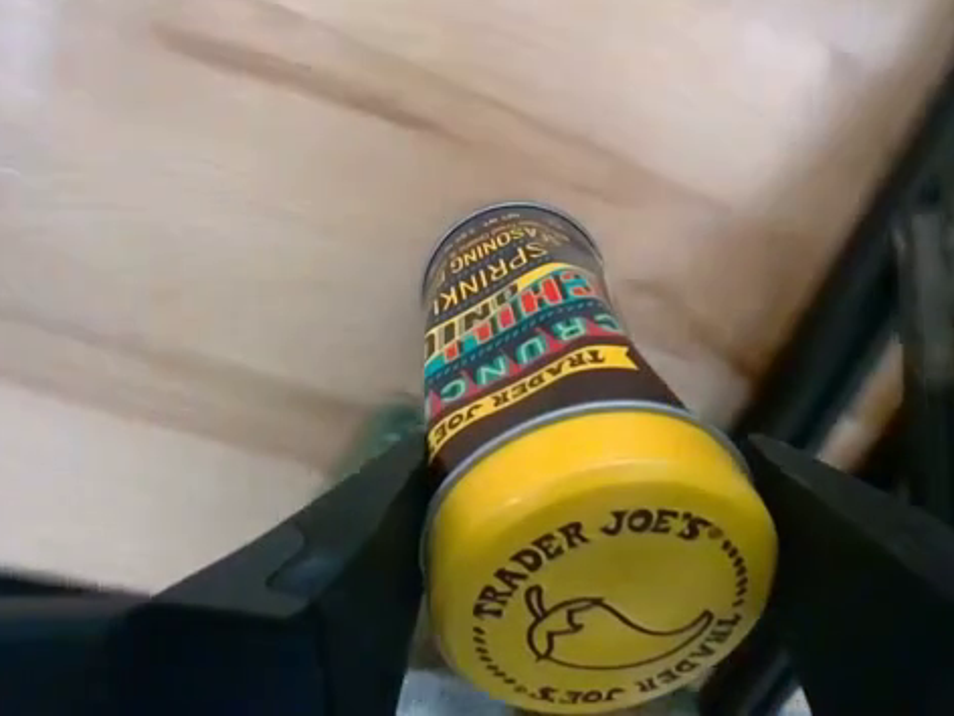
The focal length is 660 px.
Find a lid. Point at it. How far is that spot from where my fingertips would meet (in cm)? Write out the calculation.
Where the fingertips would meet: pixel (600, 463), depth ≈ 10.9 cm
Lid: pixel (603, 534), depth ≈ 7.8 cm
Ahead = object depth − fingertip depth = 7.8 − 10.9 = -3.1 cm
Right of the fingertips ≈ -0.3 cm
Down from the fingertips ≈ 0.3 cm
Total distance = √(ahead² + right² + down²) = √((-3.1)² + (-0.3)² + 0.3²) = 3.1 cm
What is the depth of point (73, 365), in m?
0.177
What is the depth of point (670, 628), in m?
0.088
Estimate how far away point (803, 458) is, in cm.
9.4
